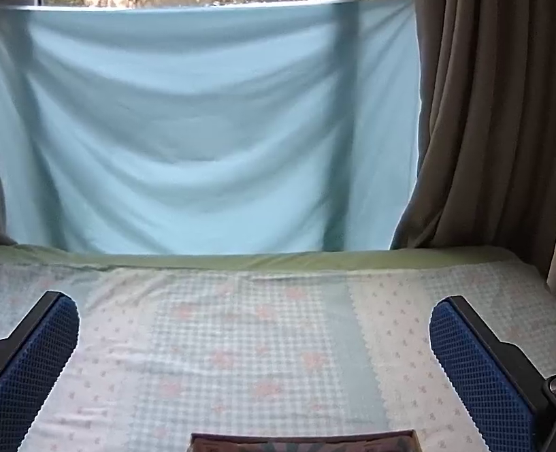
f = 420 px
Need depth of the surface at (252,188) from the camera.
[1] 5259 mm
[2] 11108 mm
[3] 2490 mm
[4] 1179 mm
4

Tell me the distance from the viewpoint to the surface at (197,318).
[1] 851 mm
[2] 1813 mm
[3] 3862 mm
1

Determine whether the surface at (165,79) or the surface at (245,391) is closer to the camera.
[1] the surface at (245,391)
[2] the surface at (165,79)
1

